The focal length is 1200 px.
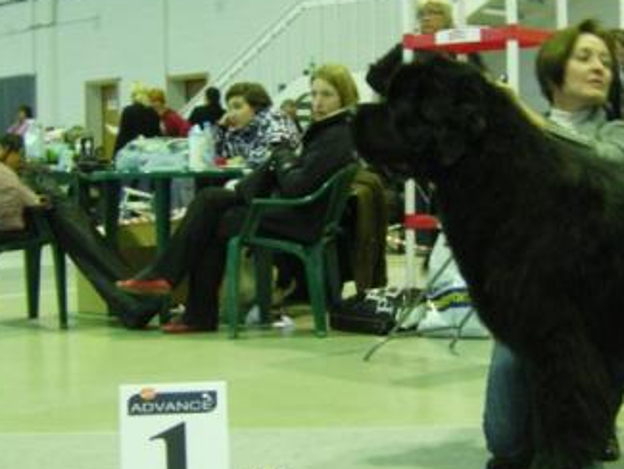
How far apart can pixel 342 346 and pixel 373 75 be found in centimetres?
278

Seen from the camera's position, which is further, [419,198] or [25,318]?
[419,198]

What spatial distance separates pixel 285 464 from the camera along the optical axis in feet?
11.5

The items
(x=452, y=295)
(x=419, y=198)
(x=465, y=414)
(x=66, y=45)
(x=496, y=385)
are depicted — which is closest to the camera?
(x=496, y=385)

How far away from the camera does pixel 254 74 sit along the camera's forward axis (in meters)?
16.1

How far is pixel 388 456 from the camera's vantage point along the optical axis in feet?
11.7

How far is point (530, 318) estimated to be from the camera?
117 inches

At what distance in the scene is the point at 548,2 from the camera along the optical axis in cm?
1277

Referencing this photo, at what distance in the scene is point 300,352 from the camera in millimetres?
5660

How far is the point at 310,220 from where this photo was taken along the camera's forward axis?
596cm

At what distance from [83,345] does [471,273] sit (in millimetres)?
3439

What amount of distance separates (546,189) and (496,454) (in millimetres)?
846

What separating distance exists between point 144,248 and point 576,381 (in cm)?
469

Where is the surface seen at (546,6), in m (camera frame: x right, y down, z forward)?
(2.51, -2.44, 12.78)

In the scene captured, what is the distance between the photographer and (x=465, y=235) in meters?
3.07

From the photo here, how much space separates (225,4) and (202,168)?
11954mm

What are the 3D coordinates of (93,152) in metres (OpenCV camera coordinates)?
(-1.65, -0.61, 9.11)

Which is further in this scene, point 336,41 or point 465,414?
point 336,41

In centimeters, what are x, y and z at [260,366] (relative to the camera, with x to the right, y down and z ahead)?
(-23, 58, 527)

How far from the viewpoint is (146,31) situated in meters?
19.5

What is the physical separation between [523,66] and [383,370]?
8.86m

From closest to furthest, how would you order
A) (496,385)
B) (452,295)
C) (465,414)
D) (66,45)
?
(496,385) < (465,414) < (452,295) < (66,45)

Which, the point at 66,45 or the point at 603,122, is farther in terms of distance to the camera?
the point at 66,45
